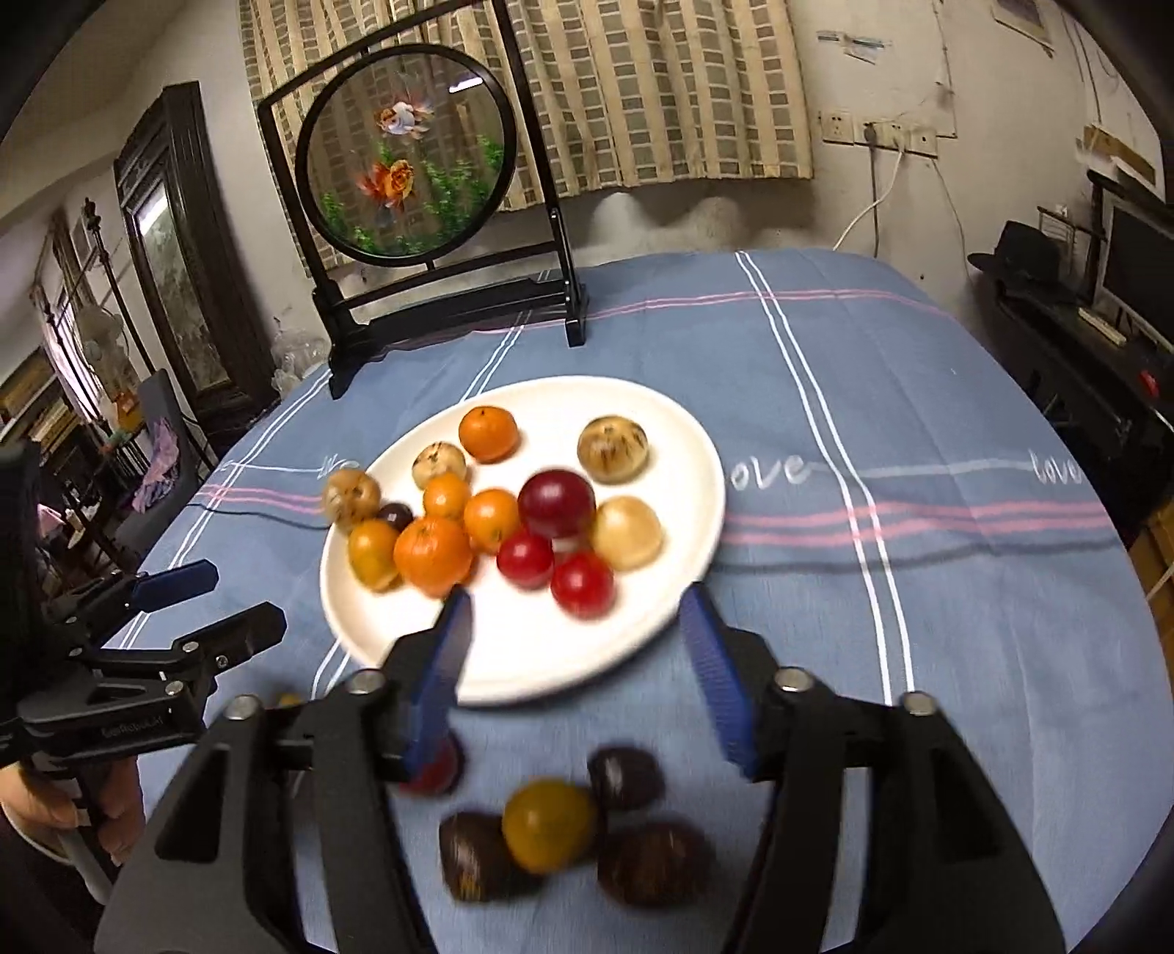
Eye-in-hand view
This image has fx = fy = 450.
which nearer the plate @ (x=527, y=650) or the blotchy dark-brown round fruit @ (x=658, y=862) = blotchy dark-brown round fruit
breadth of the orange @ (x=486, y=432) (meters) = 0.044
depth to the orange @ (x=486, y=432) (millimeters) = 319
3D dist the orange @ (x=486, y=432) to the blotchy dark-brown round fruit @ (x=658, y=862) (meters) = 0.281
